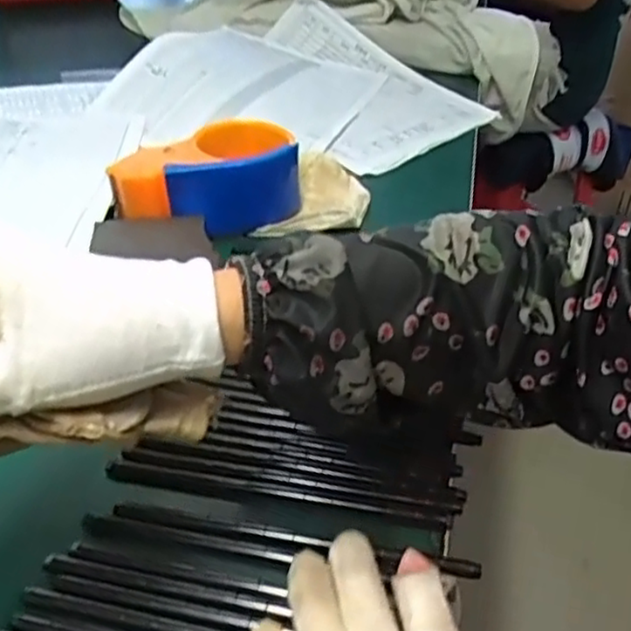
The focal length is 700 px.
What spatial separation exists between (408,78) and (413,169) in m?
0.217

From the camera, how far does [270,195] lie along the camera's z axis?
21.56 inches

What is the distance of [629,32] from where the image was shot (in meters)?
2.251

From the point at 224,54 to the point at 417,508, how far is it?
0.663 m

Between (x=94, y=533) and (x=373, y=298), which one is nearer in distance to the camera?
(x=373, y=298)

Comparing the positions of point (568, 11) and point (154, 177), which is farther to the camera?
point (568, 11)

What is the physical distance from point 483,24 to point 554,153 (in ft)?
2.173

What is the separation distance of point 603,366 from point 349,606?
0.486ft

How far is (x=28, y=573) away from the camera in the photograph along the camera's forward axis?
1.070ft

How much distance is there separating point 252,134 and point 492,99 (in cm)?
40.7

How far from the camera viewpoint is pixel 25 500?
34.9 cm

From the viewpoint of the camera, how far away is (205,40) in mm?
822

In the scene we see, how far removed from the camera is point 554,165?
148.3cm

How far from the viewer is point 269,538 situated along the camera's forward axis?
33.7 centimetres

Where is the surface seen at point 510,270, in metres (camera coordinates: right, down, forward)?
(0.081, -0.019, 0.284)

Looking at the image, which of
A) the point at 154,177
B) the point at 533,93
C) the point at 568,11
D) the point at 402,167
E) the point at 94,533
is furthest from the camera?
the point at 568,11

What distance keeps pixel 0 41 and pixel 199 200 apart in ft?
2.186

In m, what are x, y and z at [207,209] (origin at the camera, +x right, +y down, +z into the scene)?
(-0.079, -0.079, 0.525)

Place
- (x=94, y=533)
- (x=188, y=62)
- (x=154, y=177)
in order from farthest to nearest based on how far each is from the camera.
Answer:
(x=188, y=62) → (x=154, y=177) → (x=94, y=533)

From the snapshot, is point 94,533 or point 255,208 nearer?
point 94,533

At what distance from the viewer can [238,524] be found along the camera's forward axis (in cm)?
34.1

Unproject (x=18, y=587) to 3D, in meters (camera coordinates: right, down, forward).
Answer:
(-0.128, 0.117, 0.321)

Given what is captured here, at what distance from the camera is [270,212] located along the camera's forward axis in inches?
21.80
